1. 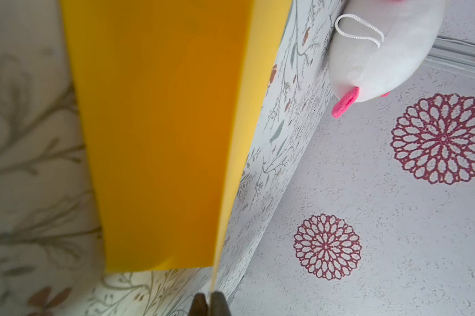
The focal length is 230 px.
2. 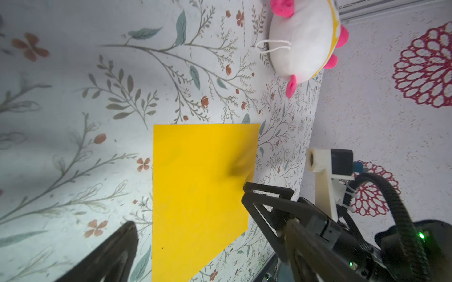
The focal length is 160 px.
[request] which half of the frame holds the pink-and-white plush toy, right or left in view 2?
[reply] right
